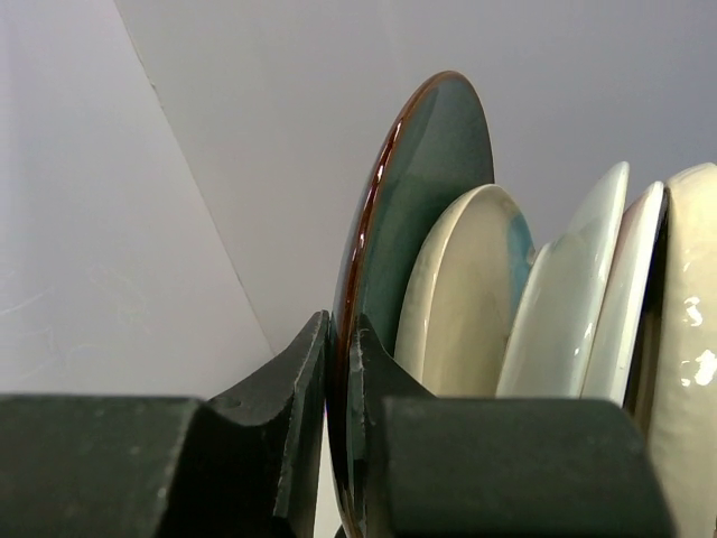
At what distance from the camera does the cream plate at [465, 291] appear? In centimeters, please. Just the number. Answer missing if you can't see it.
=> 21.1
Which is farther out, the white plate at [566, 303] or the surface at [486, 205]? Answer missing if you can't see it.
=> surface at [486, 205]
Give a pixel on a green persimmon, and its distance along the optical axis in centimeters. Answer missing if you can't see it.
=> missing
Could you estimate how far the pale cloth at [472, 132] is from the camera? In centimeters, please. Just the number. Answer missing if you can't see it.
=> missing
